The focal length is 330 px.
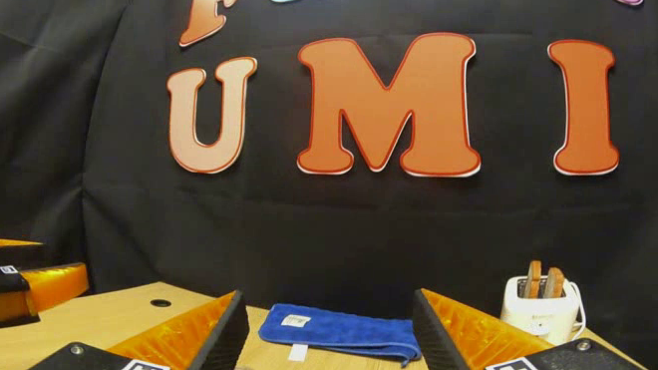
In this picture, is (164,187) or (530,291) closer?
(530,291)

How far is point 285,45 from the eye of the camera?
661 mm

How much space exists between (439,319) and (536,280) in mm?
424

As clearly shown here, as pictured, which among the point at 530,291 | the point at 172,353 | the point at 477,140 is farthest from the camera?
the point at 477,140

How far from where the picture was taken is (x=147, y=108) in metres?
0.812

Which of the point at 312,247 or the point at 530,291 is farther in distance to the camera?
the point at 312,247

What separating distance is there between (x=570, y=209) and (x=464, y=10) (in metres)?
0.495

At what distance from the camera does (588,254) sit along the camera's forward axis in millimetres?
458

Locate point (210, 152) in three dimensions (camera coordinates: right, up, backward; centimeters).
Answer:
(-27.4, 8.3, -70.8)

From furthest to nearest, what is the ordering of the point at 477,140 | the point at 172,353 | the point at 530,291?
1. the point at 477,140
2. the point at 530,291
3. the point at 172,353

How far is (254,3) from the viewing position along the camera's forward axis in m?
0.708

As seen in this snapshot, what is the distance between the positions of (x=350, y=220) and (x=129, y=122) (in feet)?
2.438

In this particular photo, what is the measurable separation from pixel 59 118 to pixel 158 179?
450mm

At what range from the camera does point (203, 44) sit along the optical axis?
752 millimetres

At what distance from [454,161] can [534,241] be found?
0.780 feet

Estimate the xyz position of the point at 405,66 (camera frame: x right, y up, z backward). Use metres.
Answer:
(0.148, 0.257, -0.570)

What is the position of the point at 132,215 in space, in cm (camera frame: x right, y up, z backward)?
(-56.4, -11.4, -80.3)

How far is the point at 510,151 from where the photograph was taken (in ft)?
1.684

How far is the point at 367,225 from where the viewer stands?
604 millimetres

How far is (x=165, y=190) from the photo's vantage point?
2.515 feet

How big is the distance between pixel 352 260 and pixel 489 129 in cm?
38.1

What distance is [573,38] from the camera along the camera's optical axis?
447 mm

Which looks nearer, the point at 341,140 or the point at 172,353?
the point at 172,353
